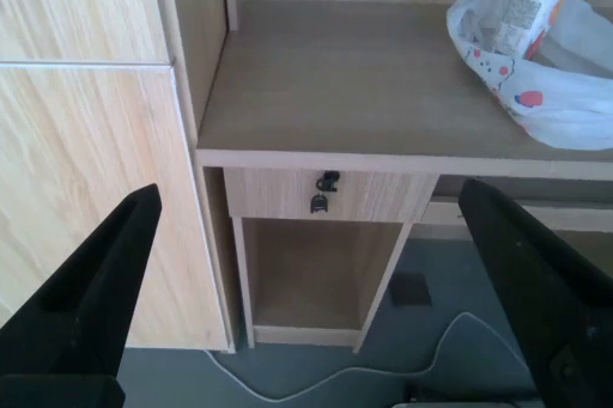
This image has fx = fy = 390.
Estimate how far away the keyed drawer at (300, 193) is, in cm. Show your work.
Real size: about 28.8 cm
Edge pixels: (227, 191), (428, 198)
Size in the image = sqrt((428 - 227)^2 + (198 - 191)^2) = 201 px
Distance from the camera = focal length * real size / size in the image = 390 * 28.8 / 201 = 55.9 cm
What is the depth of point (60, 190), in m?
0.544
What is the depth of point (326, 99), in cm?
56.0
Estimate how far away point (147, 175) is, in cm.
51.9
